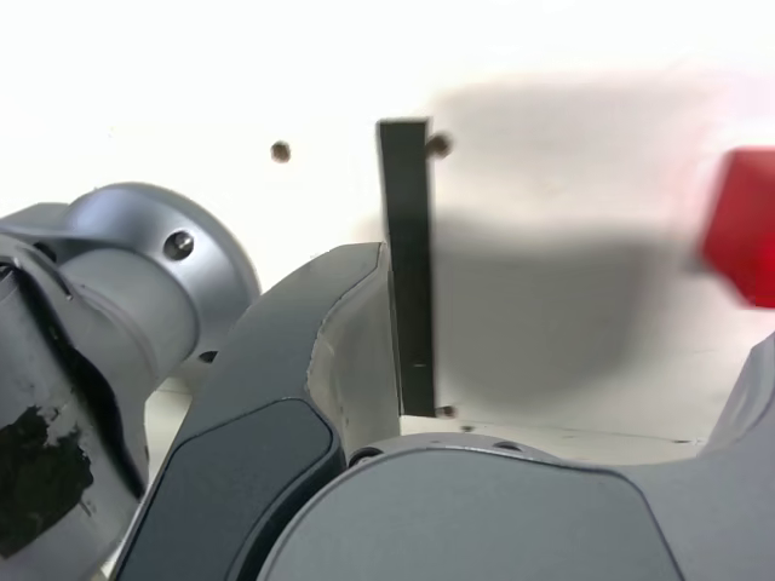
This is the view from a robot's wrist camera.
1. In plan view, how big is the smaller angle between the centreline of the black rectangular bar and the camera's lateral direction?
Around 86°
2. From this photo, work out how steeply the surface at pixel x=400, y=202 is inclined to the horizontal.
Around 0°
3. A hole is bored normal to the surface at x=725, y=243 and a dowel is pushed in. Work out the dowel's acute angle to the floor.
Around 3°
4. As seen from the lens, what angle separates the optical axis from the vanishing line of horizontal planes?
Around 58°
